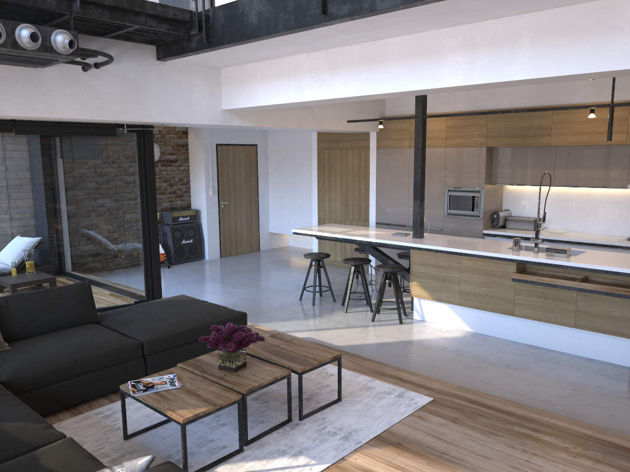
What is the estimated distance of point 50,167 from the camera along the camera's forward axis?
566 cm

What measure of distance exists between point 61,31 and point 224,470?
11.0 ft

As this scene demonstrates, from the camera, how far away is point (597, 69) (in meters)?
3.55

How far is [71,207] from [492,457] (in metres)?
4.79

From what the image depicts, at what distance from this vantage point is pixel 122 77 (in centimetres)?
526

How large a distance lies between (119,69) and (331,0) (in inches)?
94.0

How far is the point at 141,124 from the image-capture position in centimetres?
596

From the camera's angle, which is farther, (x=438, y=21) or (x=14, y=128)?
(x=14, y=128)

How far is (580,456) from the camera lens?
3.09 m

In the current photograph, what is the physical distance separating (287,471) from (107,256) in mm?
3935

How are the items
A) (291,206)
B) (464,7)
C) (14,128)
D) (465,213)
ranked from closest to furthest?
(464,7)
(14,128)
(465,213)
(291,206)

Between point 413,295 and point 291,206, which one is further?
point 291,206

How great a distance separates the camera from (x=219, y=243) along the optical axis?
10.3 meters

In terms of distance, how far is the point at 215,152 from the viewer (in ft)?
32.8

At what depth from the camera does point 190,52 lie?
5119 millimetres

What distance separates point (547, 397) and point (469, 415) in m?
1.08

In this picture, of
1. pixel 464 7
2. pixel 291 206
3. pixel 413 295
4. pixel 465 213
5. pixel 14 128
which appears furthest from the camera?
pixel 291 206

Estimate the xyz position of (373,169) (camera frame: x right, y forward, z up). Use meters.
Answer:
(0.91, 8.57, 1.17)

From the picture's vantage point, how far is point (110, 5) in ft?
14.3

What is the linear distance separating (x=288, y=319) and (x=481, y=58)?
3.60 m

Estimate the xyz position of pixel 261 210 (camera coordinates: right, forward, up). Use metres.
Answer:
(-1.07, 10.97, 0.68)

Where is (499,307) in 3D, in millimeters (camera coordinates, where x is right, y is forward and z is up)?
(1880, 5566, -646)

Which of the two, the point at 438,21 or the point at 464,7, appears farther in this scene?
the point at 438,21
